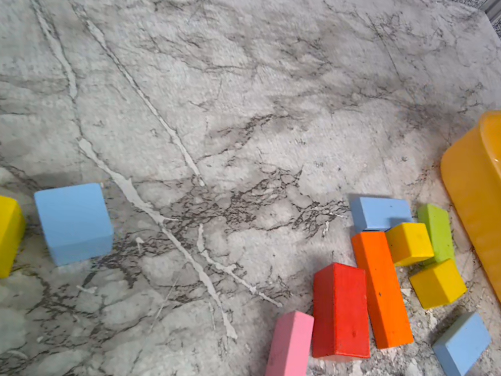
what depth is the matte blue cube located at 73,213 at 0.170 meters
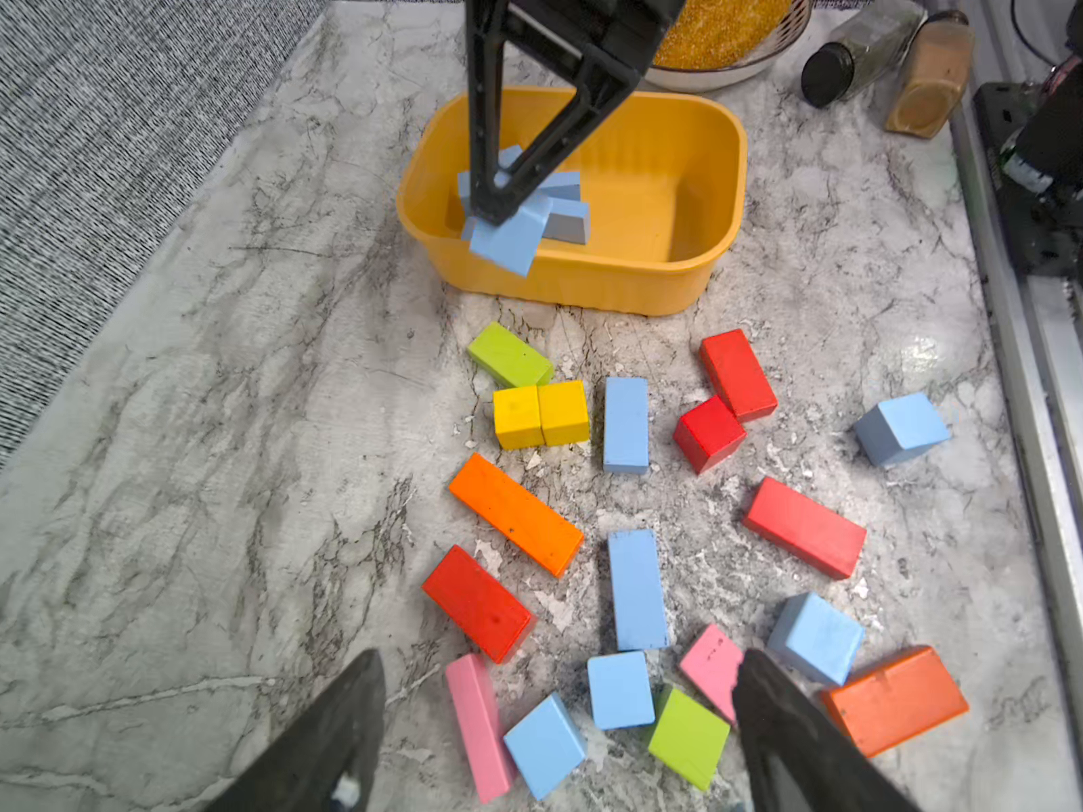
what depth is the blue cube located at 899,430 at 0.260 meters
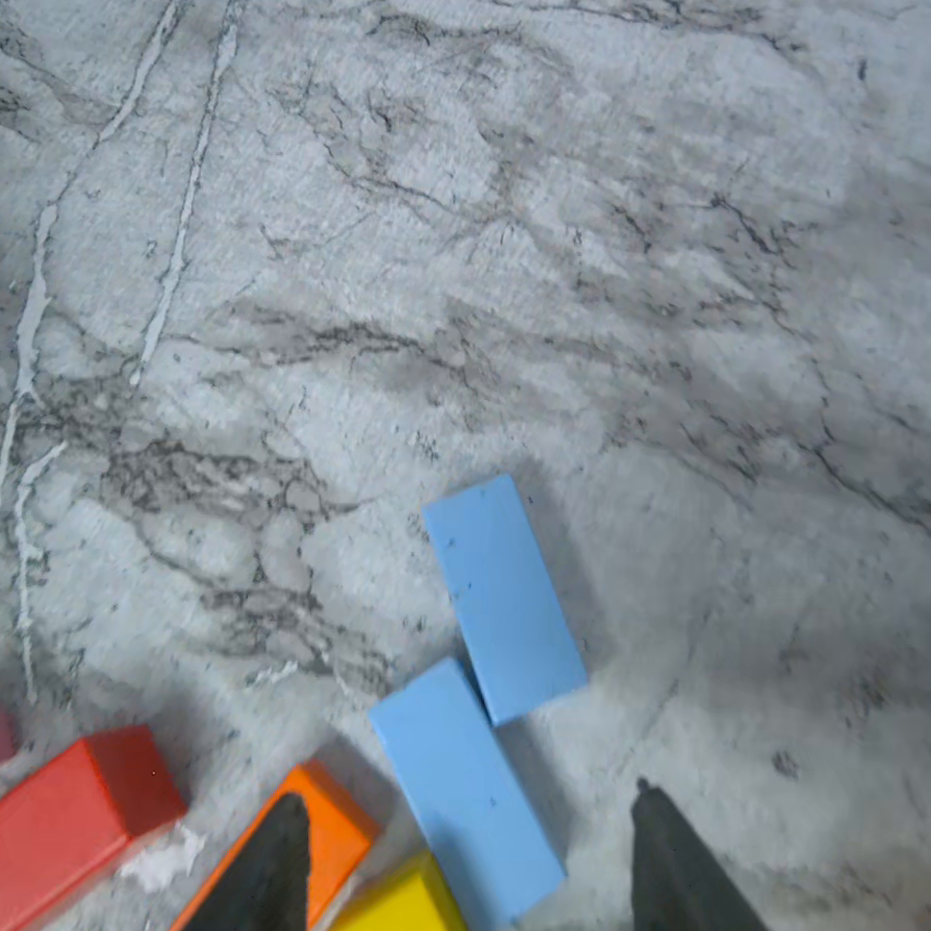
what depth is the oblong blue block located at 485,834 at 0.172 meters
